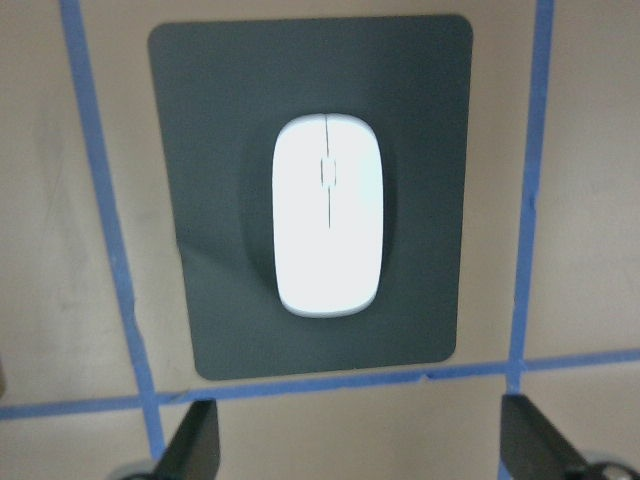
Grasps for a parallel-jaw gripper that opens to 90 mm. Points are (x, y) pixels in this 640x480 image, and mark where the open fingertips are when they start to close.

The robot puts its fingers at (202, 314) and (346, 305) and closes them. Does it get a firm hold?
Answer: No

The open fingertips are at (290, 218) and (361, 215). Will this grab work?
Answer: No

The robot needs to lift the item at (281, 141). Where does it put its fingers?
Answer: [[254, 219], [396, 215]]

